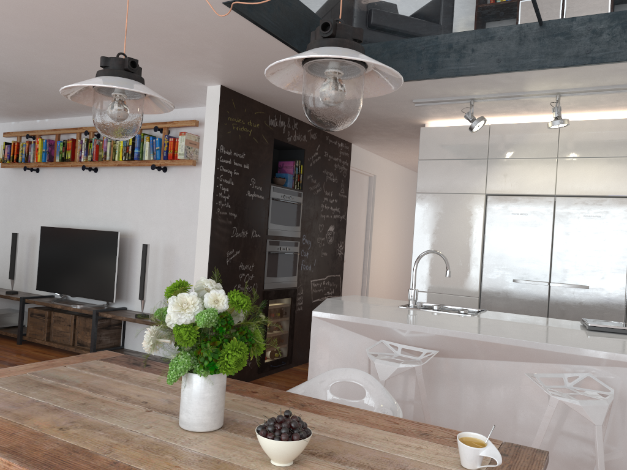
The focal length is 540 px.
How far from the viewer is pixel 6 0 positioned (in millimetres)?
2973

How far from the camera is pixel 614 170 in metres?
4.31

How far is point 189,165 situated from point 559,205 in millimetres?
3246

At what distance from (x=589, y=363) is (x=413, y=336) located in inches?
35.2

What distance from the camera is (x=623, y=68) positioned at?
11.0 feet

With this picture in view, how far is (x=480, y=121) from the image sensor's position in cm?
410

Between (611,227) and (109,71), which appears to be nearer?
(109,71)

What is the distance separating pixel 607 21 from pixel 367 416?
2880 millimetres

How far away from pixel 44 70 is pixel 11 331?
10.2 feet

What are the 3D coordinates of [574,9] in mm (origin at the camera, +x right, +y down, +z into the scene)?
(1571, -1360, 3273)

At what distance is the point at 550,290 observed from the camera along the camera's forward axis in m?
4.50

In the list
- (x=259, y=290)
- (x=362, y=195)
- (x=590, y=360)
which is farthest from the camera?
(x=362, y=195)

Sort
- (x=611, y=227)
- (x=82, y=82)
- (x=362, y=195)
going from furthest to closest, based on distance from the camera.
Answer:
1. (x=362, y=195)
2. (x=611, y=227)
3. (x=82, y=82)

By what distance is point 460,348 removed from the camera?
2.98 metres

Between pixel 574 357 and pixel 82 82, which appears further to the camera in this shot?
pixel 574 357

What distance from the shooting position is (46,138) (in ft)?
20.6

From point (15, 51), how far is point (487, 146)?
380 centimetres

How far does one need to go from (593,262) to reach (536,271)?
44 cm

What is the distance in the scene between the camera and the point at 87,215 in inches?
231

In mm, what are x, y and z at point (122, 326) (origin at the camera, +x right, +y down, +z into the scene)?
(-1953, 934, 5541)

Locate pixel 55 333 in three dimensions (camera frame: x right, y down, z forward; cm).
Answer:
(-265, 102, 557)

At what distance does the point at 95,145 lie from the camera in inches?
220

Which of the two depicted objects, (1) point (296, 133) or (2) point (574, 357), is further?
(1) point (296, 133)
